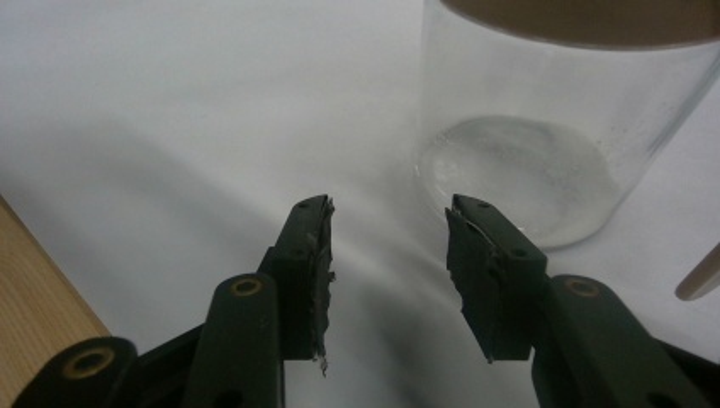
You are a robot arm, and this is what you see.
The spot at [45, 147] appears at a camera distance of 19.4 cm.
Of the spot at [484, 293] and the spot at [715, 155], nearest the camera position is the spot at [484, 293].
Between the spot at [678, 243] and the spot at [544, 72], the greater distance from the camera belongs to the spot at [678, 243].
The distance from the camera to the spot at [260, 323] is 6.0 cm.
